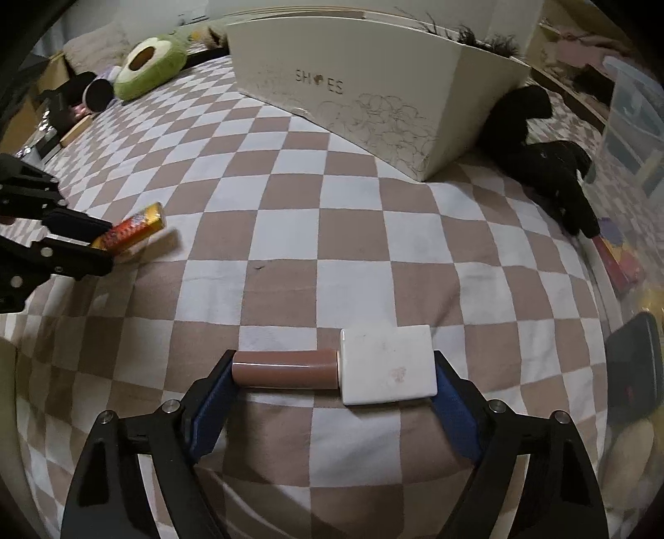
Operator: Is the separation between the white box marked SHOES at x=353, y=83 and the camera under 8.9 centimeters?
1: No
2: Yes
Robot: 1: No
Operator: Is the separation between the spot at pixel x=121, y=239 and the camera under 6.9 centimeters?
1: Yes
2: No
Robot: 2: No
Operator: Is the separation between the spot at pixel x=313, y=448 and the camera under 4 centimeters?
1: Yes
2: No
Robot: 2: No
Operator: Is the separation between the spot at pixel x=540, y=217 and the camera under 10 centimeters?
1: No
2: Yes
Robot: 1: No
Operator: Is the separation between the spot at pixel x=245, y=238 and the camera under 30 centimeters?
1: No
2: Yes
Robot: 2: Yes
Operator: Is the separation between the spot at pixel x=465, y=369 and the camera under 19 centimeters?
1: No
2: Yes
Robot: 2: Yes
